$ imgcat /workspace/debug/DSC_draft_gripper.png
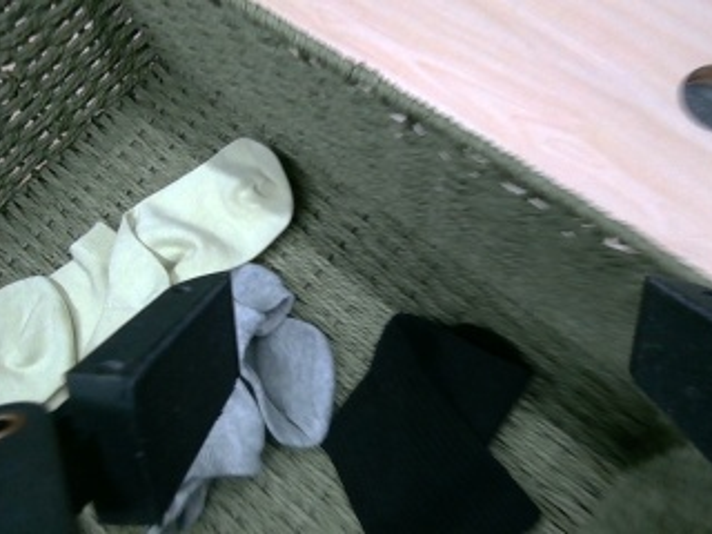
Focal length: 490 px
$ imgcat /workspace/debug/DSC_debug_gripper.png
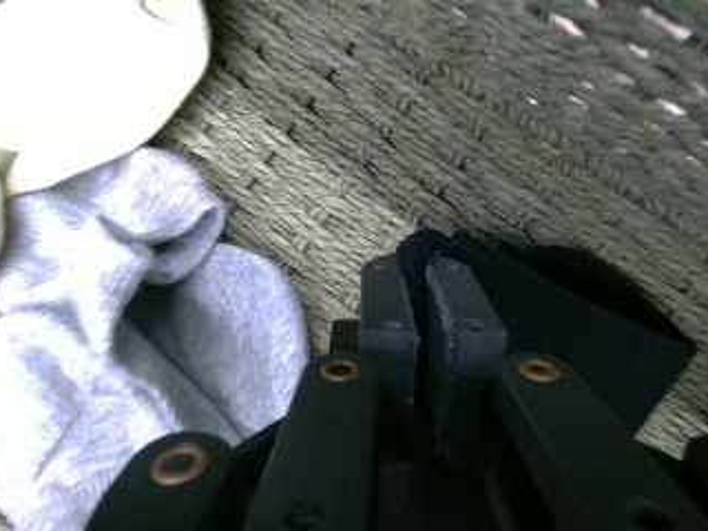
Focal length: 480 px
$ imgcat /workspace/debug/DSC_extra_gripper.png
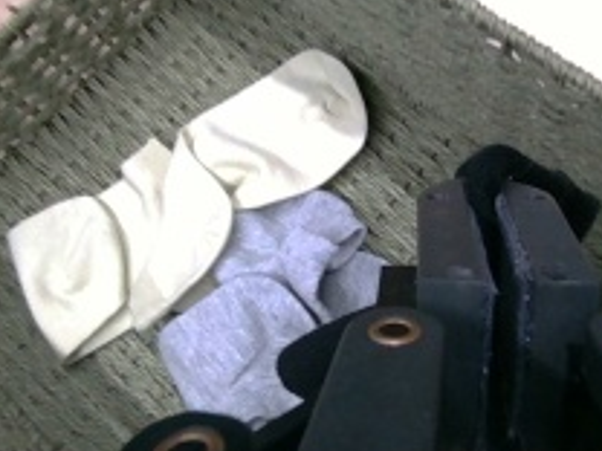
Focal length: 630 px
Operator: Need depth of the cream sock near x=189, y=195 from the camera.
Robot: 33.0cm.
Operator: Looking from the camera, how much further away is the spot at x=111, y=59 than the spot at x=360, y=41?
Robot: 6.5cm.
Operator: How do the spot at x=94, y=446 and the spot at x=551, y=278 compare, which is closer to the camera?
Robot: The spot at x=551, y=278.
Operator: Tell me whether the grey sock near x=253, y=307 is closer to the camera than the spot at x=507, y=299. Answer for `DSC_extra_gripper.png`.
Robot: No.
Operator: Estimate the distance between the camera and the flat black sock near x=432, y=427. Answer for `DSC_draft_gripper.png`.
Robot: 21.7cm.
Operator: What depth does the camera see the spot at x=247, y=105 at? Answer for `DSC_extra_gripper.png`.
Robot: 34.9cm.
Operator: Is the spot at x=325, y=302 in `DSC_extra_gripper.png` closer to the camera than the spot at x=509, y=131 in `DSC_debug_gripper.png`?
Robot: No.
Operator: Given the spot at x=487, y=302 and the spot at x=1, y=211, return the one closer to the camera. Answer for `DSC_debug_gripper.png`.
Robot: The spot at x=487, y=302.
